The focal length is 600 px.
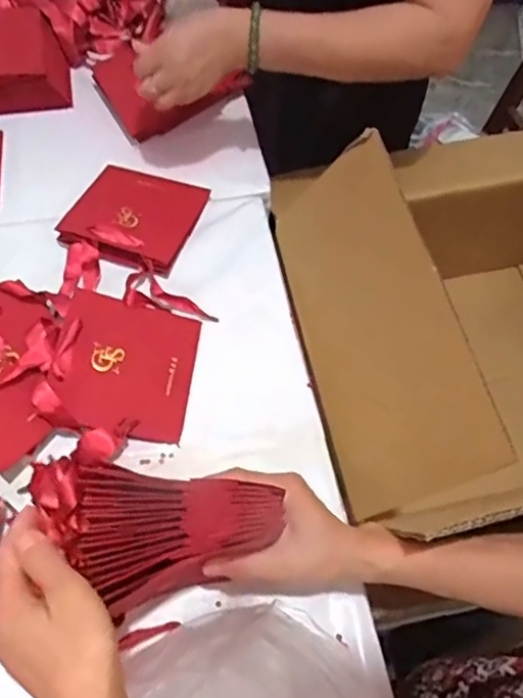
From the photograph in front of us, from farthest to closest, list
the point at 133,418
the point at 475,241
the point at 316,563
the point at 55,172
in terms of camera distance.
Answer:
1. the point at 475,241
2. the point at 55,172
3. the point at 133,418
4. the point at 316,563

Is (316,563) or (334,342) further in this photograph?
(334,342)

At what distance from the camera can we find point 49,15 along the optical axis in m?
0.80

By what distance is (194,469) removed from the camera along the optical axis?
1.947 ft

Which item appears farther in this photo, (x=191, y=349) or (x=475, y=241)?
(x=475, y=241)

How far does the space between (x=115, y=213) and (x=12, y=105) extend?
0.811 feet

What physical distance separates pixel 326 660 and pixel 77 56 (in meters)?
0.80

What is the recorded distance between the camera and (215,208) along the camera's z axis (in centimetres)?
73.0

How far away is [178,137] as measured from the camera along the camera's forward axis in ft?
2.71

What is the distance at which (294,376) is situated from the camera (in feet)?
2.08

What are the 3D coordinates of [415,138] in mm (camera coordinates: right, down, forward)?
(338, -463, 1312)

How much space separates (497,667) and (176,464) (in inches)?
12.71

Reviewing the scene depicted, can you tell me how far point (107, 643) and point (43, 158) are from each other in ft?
2.02

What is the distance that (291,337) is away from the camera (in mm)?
654

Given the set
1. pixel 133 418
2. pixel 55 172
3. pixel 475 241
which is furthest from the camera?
pixel 475 241

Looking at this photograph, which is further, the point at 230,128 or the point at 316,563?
the point at 230,128

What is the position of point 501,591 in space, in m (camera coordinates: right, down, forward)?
(0.166, 0.167, 0.440)

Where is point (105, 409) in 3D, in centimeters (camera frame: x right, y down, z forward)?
(-14.9, 5.7, 57.7)

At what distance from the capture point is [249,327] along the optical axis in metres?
0.66

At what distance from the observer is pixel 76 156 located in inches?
30.06

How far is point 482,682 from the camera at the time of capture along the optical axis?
515 mm

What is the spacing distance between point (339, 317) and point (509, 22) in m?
2.29

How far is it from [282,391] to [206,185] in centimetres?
28.9
